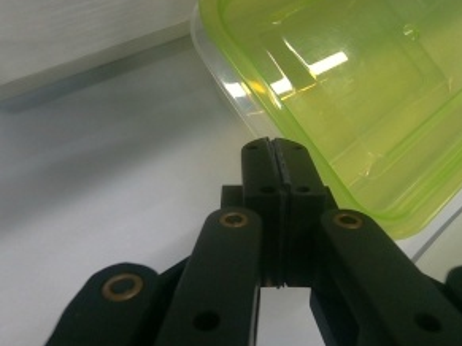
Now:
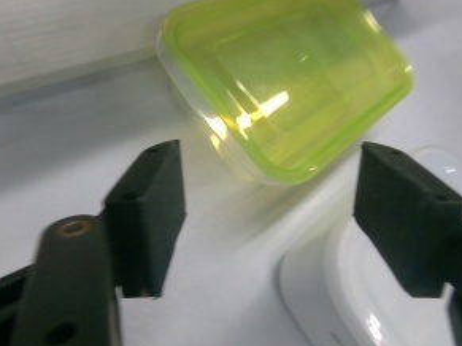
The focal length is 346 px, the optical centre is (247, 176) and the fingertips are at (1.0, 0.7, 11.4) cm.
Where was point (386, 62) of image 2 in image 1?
out of view
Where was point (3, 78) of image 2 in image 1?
[42, 61]
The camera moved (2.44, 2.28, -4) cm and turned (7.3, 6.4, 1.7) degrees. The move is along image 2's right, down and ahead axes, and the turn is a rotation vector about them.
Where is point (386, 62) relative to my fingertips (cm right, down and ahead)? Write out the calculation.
Same point in image 1: out of view, so can't triangulate
Depth by eye: about 23.0 cm
Right of the camera = (x - centre x) * depth / focal length = (386 - 247) * 23.0 / 346 = 9.2 cm
Down from the camera = (y - centre y) * depth / focal length = (62 - 176) * 23.0 / 346 = -7.6 cm
From the fingertips = (right, down, depth) - fingertips = (9.2, -7.6, 23.0) - (1.0, 0.7, 11.4) = (8.2, -8.3, 11.6) cm
Between the fingers? no
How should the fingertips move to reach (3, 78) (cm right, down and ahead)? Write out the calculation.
Same point in image 1: (42, 61)
Lens distortion: small
With the camera's turn undone = (42, 61) rotated by (-7.3, -6.4, -1.7) degrees = (-9, 108)
Shift in y = 108 - 78 = 30 px
Pixels from centre = 108 - 176 = -68 px
Depth = (focal length * move down - pixels from centre * move ahead) / shift = (346 * 2.28 - (-68) * (-4)) / 30 = (788.88 - 272) / 30 = 516.88 / 30 = 17.2 cm
Right of the camera: about -12.3 cm
Down from the camera: about -4.9 cm
From the fingertips = (right, down, depth) - fingertips = (-12.3, -4.9, 17.2) - (1.0, 0.7, 11.4) = (-13.3, -5.6, 5.8) cm
Between the fingers? no
